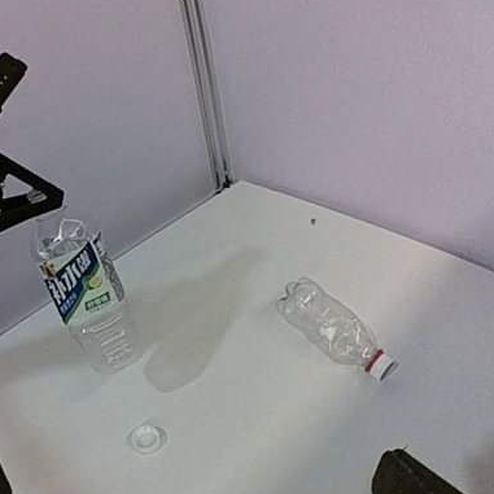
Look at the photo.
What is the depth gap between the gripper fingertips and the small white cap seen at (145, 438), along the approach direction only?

Roughly 28.2 centimetres ahead of the tips.

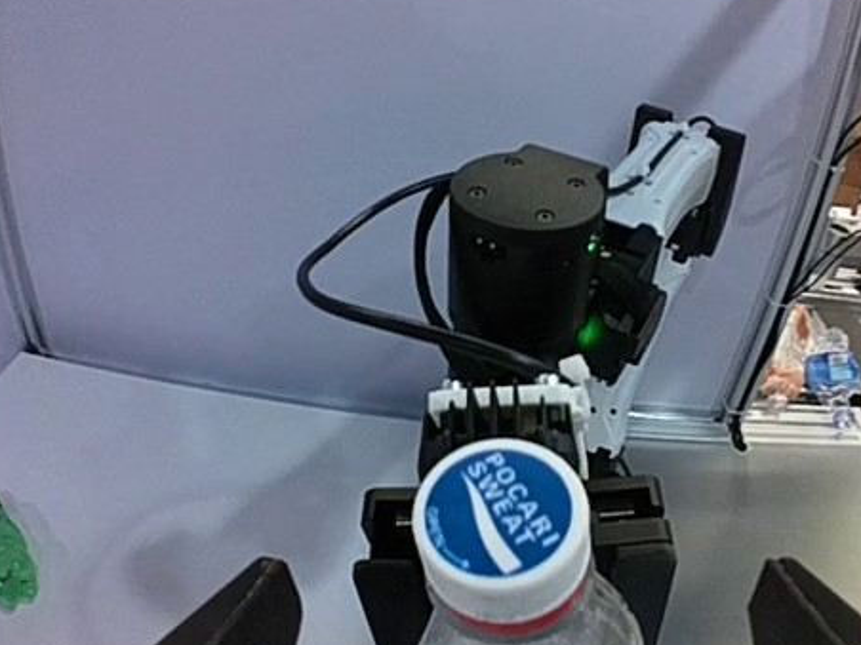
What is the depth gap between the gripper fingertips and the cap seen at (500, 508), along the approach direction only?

Roughly 1.3 centimetres ahead of the tips.

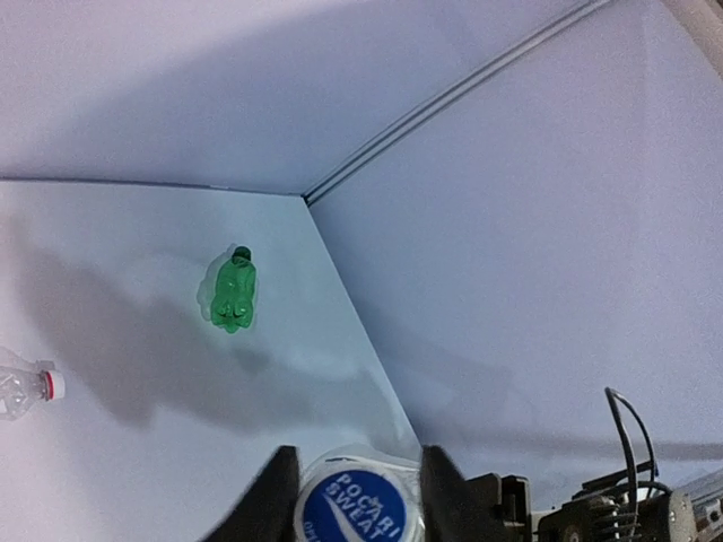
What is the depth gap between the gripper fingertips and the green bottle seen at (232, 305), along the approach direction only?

Roughly 37.5 centimetres ahead of the tips.

